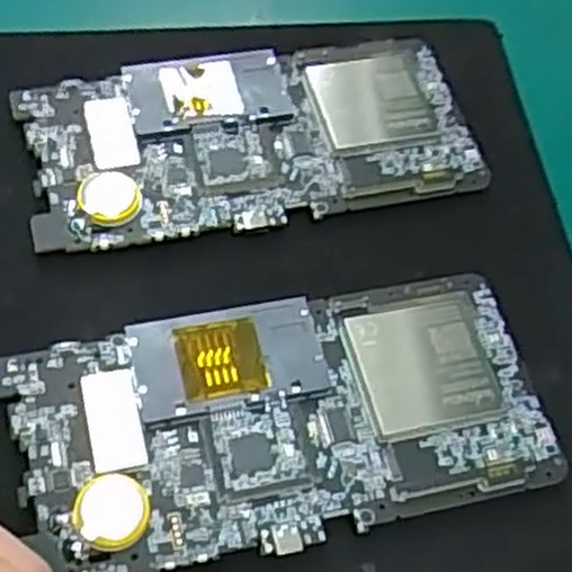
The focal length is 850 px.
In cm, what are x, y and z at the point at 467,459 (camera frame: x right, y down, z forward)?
(5.2, 5.0, 24.4)

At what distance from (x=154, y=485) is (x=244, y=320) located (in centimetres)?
5.6

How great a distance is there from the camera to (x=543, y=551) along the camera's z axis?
0.24m

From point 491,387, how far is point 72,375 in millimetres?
124

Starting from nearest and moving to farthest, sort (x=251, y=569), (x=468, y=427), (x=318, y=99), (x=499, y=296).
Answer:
(x=251, y=569) < (x=468, y=427) < (x=499, y=296) < (x=318, y=99)

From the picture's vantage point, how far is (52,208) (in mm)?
273

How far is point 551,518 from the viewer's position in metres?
0.24

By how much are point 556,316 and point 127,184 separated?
0.14 metres

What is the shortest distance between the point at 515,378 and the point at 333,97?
0.12 meters

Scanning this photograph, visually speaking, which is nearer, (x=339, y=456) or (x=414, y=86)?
(x=339, y=456)

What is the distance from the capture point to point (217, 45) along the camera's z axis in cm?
31.3

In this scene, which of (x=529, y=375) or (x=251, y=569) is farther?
(x=529, y=375)

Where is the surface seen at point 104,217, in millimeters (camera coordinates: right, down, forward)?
(-58, -22, 270)

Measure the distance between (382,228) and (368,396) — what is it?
0.06m

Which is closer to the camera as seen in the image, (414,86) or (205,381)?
(205,381)

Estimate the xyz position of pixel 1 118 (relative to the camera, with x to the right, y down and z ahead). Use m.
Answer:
(-0.101, -0.059, 0.300)

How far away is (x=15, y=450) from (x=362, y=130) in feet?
0.51

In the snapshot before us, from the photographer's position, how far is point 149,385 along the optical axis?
0.24 metres

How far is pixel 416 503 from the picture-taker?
0.775ft

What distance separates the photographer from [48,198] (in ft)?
0.90

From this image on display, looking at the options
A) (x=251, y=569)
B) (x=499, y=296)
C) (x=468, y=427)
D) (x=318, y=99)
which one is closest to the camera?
(x=251, y=569)

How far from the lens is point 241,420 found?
0.793ft

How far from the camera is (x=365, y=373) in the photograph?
0.26 meters
